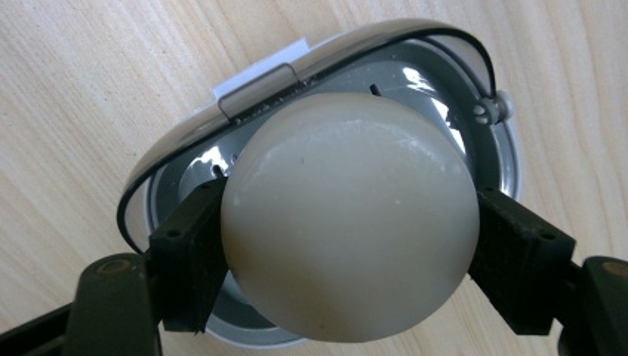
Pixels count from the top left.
i need the depth for the surface at x=240, y=338 Answer: 0.113 meters or so.
Depth of the light wood table located at x=73, y=89 from the viewer? It may not be in the frame, in which case answer "missing". Answer: The light wood table located at x=73, y=89 sits about 0.134 meters away.
